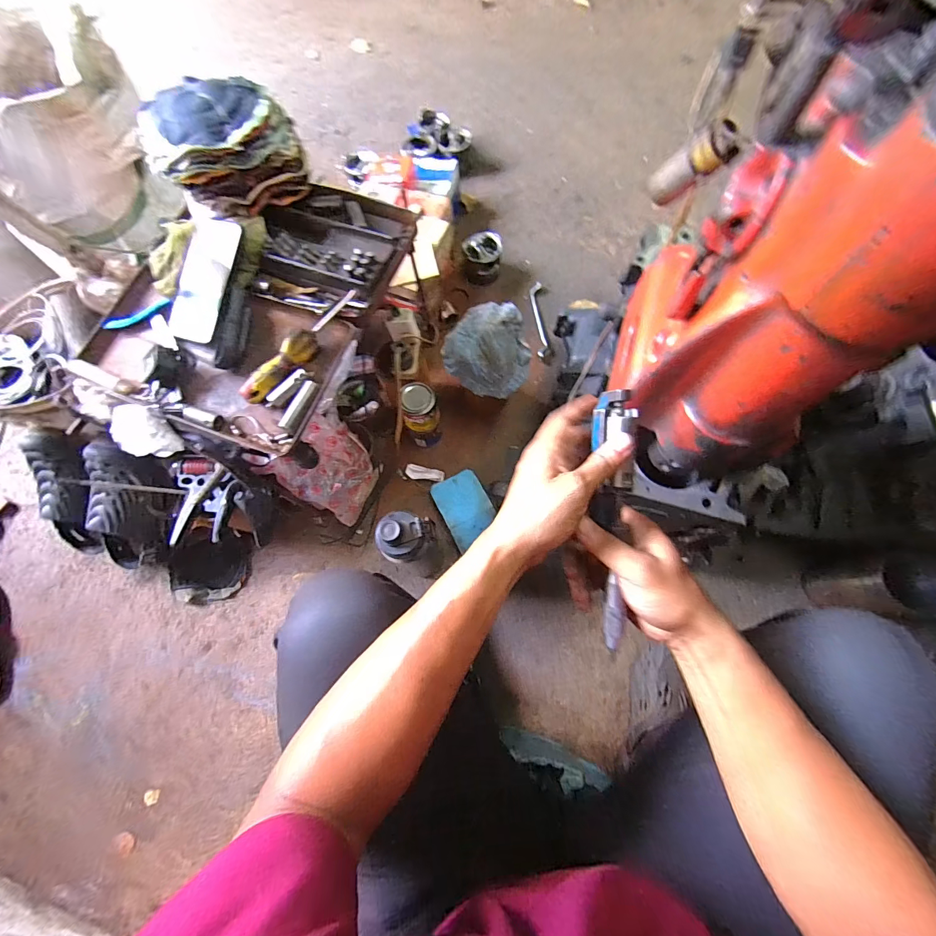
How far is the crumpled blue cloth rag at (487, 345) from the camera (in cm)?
71.8
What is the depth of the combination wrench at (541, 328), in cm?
95.9
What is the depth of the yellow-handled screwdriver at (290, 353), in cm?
52.0
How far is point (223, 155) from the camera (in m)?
0.491
